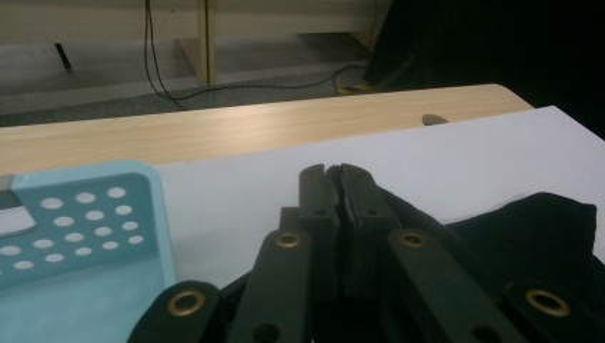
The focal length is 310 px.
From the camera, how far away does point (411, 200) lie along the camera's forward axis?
0.313 m

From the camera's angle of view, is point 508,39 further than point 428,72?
No

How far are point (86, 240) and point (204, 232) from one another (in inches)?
3.11

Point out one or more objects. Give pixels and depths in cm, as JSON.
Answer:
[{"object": "light blue perforated basket", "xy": [86, 215], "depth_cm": 17.4}, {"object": "cloth", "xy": [542, 236], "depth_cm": 29.0}]

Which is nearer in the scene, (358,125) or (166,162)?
(166,162)

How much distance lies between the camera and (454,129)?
41.8cm

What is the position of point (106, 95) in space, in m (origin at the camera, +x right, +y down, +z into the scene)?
(-0.840, -0.326, 1.312)

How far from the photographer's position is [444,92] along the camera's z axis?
0.532 meters

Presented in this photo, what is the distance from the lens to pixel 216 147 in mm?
336

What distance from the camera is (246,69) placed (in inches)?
65.81

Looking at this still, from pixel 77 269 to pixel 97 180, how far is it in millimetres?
81

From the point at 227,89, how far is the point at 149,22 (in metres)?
0.470

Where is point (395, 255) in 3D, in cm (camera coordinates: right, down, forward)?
(2.0, 1.8, 6.7)

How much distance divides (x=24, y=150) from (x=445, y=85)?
5.003ft

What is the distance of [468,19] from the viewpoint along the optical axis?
1.270m

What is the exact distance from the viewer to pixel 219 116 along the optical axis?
1.222 feet

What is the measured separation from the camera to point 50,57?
4.610ft

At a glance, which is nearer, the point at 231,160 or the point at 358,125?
the point at 231,160
